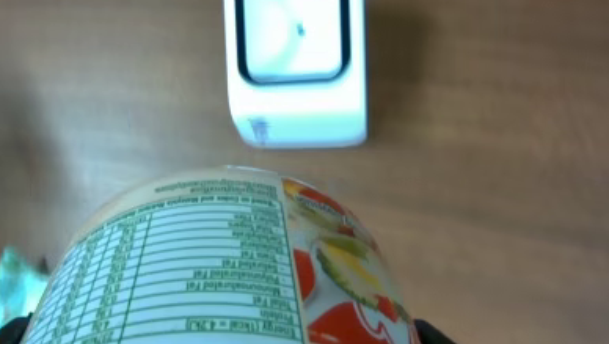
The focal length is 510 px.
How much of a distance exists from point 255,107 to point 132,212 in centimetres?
25.3

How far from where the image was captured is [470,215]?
36.2 cm

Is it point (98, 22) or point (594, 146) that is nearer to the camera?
point (594, 146)

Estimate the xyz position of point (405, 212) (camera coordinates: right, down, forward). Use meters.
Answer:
(0.068, 0.028, 0.367)

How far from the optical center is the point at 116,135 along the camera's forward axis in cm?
40.7

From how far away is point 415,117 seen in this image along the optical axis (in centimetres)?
38.0

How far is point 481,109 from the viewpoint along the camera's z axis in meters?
0.38

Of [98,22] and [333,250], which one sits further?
[98,22]

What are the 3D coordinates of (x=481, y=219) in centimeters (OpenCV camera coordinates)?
(11.4, 3.1, 36.0)

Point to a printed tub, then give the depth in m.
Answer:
(214,300), 0.068 m

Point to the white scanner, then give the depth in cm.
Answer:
(295, 41), 32.6 cm

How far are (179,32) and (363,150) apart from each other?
183 millimetres

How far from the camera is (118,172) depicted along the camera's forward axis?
40.1 centimetres

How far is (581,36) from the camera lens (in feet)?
1.24

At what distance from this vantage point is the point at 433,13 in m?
0.39

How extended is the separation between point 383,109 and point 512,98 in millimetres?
85

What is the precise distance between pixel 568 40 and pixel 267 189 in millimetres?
352

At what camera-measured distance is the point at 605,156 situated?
359mm
